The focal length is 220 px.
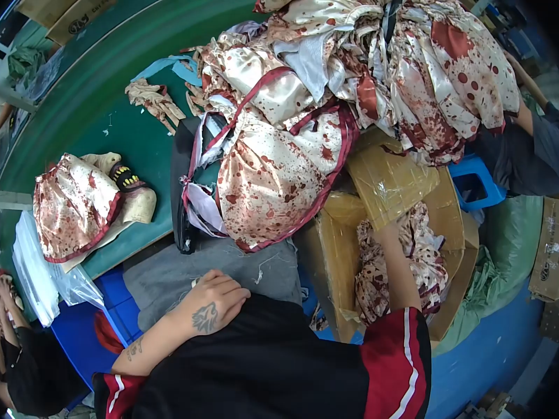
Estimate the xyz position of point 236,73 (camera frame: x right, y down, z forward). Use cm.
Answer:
(-5.7, -19.2, 25.5)

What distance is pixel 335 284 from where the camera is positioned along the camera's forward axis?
21.72 inches

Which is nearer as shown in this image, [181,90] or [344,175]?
[181,90]

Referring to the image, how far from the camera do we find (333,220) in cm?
61.3

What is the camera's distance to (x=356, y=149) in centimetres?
54.6

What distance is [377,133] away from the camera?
0.568 meters

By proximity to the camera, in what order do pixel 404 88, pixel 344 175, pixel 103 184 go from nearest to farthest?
pixel 404 88
pixel 103 184
pixel 344 175

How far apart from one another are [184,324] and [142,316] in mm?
233

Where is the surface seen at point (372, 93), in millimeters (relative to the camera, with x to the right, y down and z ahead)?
(148, -180, 279)

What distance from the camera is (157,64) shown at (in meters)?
0.340

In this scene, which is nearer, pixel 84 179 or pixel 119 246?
pixel 84 179

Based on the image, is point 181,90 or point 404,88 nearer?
point 404,88

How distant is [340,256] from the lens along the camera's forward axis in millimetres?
601

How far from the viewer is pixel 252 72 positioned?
0.835 feet

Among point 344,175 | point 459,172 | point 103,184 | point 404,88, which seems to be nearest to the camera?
point 404,88

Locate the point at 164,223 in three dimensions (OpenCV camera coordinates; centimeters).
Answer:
(-20.2, 2.5, 34.0)

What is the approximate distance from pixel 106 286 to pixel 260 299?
449mm

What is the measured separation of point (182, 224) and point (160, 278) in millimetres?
199

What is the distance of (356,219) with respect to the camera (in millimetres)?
717

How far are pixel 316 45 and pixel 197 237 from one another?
1.354ft

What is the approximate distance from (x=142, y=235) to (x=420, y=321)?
58.5 centimetres

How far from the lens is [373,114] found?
0.307 m

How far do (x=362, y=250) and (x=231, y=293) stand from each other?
1.947 ft
